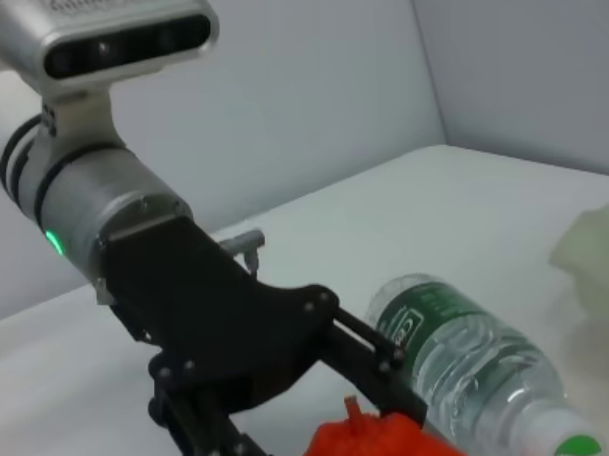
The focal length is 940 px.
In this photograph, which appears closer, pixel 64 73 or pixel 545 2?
pixel 64 73

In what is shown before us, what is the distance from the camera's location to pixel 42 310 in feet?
2.77

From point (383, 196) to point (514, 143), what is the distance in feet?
0.44

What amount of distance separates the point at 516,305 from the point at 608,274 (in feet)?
0.31

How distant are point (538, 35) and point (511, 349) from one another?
1.382 ft

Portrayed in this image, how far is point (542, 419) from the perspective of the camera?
38.1 cm

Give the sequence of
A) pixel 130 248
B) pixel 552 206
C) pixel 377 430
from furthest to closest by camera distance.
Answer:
pixel 552 206 > pixel 130 248 > pixel 377 430

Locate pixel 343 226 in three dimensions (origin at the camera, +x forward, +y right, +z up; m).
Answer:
(0.825, 0.034, 0.001)

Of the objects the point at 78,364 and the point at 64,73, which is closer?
the point at 64,73

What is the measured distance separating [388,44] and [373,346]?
2.034 feet

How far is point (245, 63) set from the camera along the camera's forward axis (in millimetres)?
908

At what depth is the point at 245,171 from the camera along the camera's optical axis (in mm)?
938

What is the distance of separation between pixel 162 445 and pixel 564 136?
1.446ft

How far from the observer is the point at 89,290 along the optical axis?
86.4 cm

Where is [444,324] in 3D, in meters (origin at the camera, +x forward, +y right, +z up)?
(0.451, 0.067, -0.046)

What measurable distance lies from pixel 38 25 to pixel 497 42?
1.789ft

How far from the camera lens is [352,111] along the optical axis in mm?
962

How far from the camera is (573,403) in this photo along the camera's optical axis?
0.47m

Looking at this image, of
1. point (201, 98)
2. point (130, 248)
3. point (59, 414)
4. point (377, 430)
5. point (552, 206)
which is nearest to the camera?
point (377, 430)

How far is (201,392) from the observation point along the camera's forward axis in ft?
1.15

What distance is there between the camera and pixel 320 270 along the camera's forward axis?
74.3 centimetres

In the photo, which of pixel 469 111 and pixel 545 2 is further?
pixel 469 111

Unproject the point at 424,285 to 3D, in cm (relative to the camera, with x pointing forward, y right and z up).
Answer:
(49.6, 6.3, -3.0)
